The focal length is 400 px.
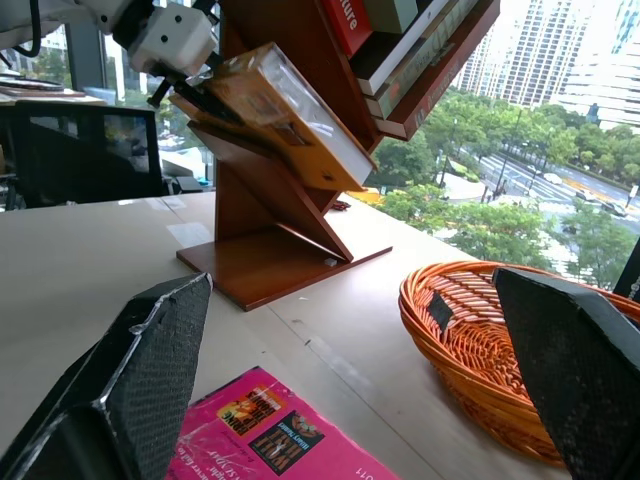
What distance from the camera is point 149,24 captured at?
1.074 ft

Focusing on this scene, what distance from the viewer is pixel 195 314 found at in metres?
0.092

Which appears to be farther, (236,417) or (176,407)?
(236,417)

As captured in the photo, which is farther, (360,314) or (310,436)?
(360,314)

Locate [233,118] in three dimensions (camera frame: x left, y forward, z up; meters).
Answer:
(0.083, 0.400, 0.124)

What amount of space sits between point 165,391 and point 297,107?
0.942ft

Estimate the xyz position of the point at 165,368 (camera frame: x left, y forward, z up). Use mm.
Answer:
(28, 74, -24)

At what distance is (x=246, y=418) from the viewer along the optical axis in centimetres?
26.8

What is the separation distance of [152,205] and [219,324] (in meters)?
0.361

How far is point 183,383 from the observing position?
0.082 metres

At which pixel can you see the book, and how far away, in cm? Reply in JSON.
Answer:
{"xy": [285, 114], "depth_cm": 33.4}

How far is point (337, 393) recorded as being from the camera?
0.327 metres

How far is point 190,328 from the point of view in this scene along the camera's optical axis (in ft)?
0.290

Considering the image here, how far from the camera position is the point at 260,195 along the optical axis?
21.40 inches

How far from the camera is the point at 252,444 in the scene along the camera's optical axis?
9.85 inches

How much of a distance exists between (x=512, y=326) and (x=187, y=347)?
7.5 cm

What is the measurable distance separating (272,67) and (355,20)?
0.133m

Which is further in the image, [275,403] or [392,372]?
[392,372]
